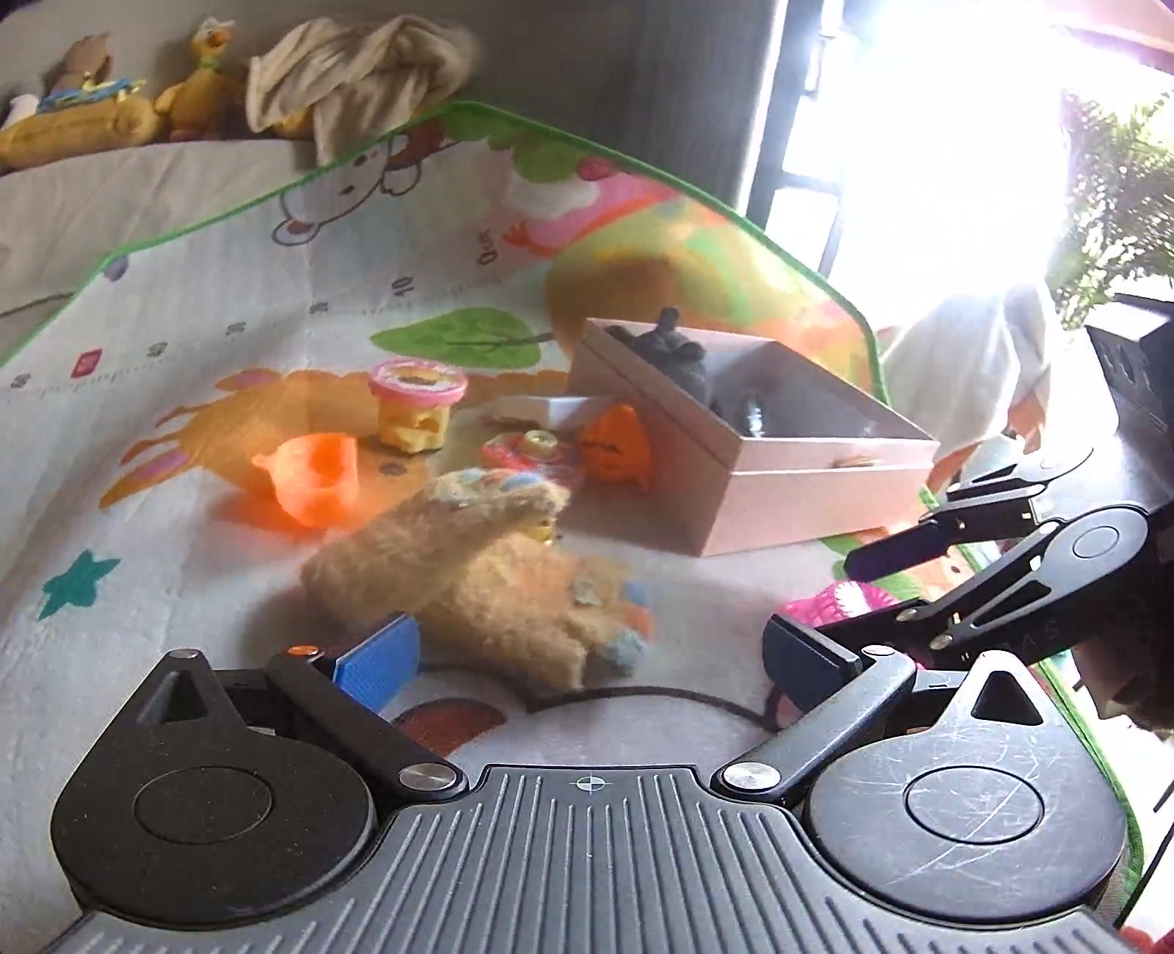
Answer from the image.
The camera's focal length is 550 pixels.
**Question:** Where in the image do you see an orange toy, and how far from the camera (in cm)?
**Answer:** column 616, row 444, 29 cm

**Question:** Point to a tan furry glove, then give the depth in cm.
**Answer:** column 500, row 578, 19 cm

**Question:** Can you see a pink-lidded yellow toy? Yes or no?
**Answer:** yes

